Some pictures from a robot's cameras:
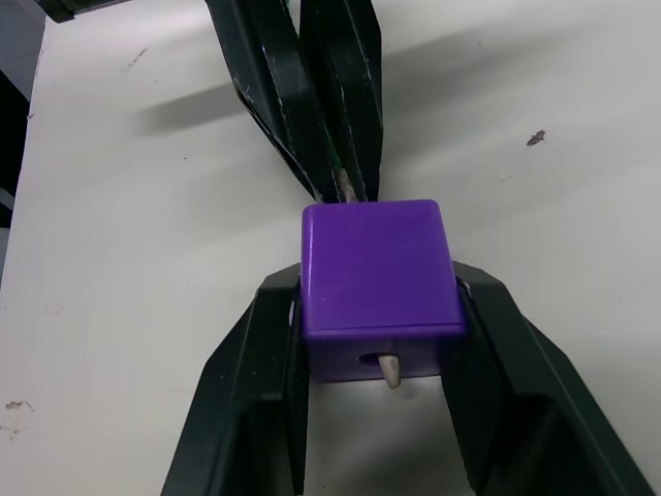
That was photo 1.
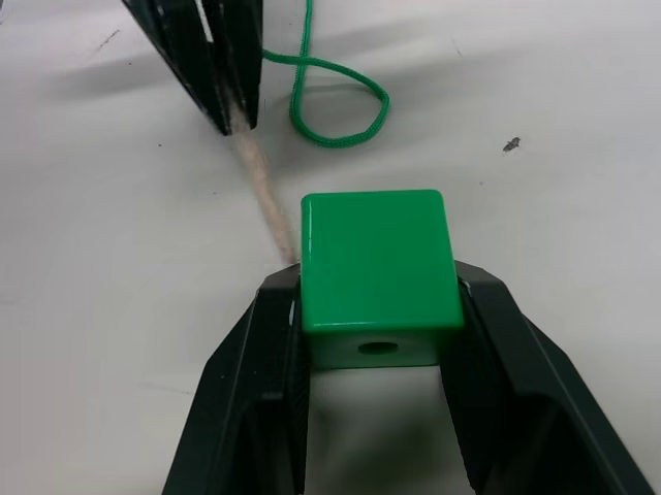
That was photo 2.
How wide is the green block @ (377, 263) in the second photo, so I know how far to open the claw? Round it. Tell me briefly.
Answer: Just about 0.03 m.
